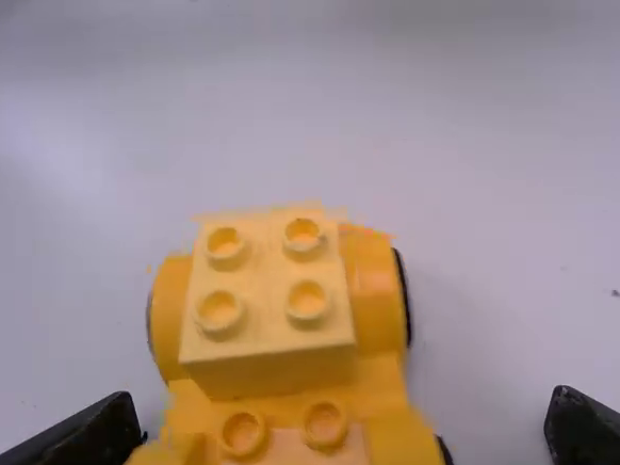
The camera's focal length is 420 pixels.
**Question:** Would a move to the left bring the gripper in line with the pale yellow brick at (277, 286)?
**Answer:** yes

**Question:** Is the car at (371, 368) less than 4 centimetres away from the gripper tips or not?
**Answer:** yes

